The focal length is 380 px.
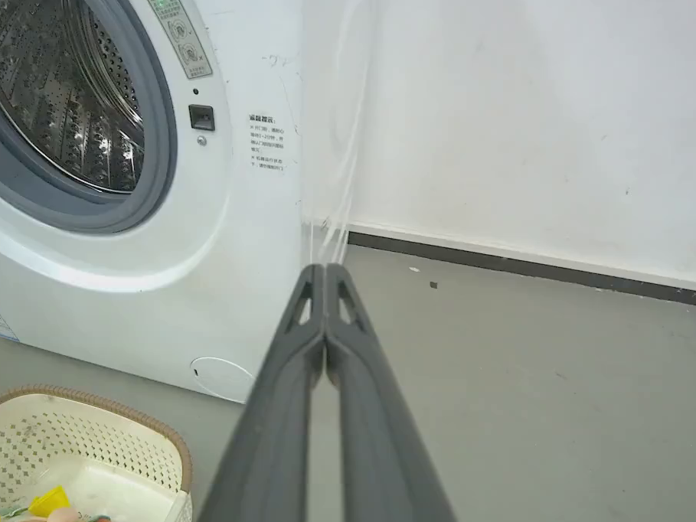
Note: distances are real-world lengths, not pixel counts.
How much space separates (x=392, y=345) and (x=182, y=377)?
15.63 inches

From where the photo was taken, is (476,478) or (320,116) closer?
(320,116)

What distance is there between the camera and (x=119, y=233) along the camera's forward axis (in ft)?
1.458

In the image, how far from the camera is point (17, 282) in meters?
0.515

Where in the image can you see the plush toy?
[51, 518]

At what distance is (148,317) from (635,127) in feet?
3.012

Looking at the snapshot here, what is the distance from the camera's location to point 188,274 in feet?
1.414

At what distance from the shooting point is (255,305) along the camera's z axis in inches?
17.44

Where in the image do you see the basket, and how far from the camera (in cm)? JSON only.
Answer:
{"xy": [35, 448], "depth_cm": 48.7}

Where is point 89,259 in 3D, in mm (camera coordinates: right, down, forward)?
(-352, -2, 480)

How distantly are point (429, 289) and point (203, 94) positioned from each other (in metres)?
0.702

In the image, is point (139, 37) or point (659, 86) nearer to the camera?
point (139, 37)

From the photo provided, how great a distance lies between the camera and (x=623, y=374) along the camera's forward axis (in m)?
0.762

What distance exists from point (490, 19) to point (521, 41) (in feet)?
0.229

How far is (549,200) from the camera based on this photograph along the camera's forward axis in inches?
33.40

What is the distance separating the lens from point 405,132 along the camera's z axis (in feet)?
2.644

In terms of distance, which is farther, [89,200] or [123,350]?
[123,350]

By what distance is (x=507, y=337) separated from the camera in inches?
31.84

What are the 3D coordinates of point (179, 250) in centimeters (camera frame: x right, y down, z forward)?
(-20.3, -1.2, 43.7)
